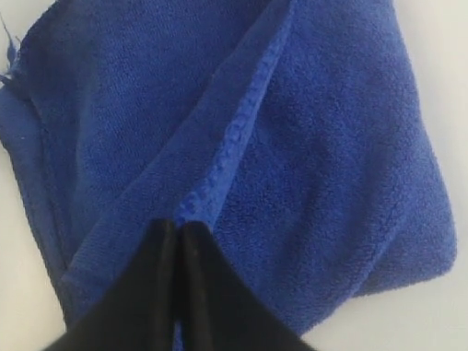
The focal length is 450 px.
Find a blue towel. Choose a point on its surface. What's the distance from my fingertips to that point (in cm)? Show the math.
Where the fingertips would meet: pixel (174, 255), depth ≈ 12.0 cm
Blue towel: pixel (217, 80), depth ≈ 17.8 cm
Forward = object depth − fingertip depth = 17.8 − 12.0 = 5.8 cm
Right of the fingertips ≈ 1.7 cm
Down from the fingertips ≈ -5.3 cm
Distance = √(forward² + right² + down²) = √(5.8² + 1.7² + (-5.3)²) = 8.0 cm
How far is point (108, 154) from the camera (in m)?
0.19
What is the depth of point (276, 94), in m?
0.17
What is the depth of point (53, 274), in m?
0.21
